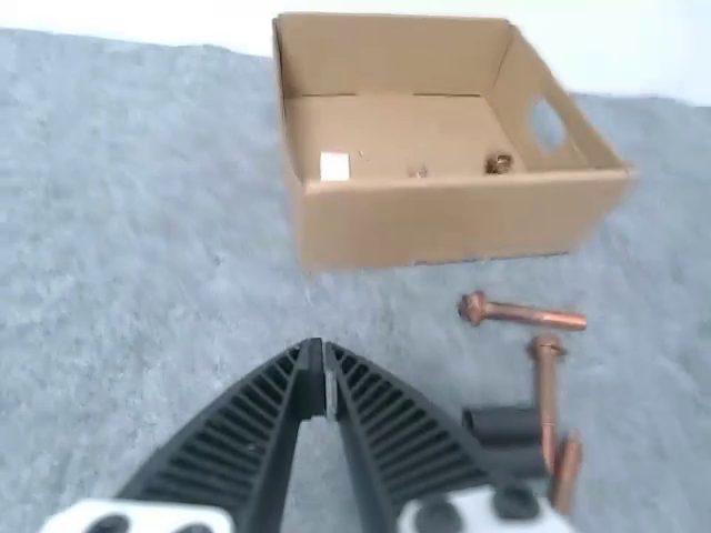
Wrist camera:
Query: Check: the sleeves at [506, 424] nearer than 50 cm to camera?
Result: Yes
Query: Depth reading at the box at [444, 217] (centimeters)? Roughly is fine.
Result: 28 cm
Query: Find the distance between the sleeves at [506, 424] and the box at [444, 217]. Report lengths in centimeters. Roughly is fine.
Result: 11 cm
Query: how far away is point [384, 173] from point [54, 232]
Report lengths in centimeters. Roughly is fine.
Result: 21 cm
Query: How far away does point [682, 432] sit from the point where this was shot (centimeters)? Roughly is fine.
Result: 26 cm
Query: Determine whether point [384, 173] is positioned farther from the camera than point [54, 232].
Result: Yes
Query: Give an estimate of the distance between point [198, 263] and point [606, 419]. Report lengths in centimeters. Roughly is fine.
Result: 24 cm
